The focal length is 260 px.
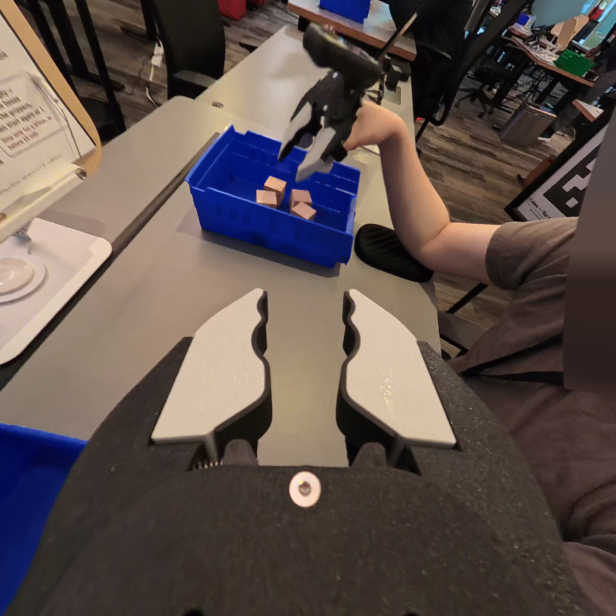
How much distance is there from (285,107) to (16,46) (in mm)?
829

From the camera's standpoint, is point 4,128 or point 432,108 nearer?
point 4,128

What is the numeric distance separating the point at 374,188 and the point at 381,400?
2.490ft

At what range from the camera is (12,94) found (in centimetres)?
25.2

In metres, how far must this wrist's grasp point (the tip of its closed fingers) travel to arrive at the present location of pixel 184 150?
0.648

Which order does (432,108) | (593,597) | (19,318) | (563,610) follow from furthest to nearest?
(432,108), (19,318), (593,597), (563,610)

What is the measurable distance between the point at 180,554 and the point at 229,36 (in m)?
4.457

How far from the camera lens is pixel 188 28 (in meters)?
1.053

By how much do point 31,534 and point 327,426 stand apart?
12.26 inches

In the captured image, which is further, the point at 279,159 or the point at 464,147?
the point at 464,147

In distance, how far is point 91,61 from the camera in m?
2.051

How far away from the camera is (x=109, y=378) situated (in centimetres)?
32.4

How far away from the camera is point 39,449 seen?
0.268 m

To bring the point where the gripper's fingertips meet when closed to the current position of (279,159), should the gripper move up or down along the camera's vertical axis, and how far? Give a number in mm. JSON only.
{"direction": "up", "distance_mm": 249}

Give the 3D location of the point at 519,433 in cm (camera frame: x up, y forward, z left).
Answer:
(-16.5, 34.0, -27.8)

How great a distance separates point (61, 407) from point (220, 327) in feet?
1.107

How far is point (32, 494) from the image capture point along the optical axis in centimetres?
25.5

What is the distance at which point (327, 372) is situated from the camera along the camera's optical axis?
39.9cm

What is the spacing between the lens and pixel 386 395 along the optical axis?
0.073 meters

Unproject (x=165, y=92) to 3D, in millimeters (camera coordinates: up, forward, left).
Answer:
(1691, 2031, 1121)

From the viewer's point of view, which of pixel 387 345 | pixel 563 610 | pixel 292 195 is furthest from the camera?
pixel 292 195

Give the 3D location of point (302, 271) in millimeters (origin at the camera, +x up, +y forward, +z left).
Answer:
(70, 495, 11)

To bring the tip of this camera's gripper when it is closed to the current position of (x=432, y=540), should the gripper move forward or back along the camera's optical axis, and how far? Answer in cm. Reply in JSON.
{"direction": "back", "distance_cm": 10.1}

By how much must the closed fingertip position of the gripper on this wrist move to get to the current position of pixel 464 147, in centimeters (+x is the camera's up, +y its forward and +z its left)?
(183.3, 282.4, -180.1)

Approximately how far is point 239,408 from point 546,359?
1.435 feet

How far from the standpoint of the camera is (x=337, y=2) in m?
1.447

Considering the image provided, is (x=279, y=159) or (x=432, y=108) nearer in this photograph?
(x=279, y=159)
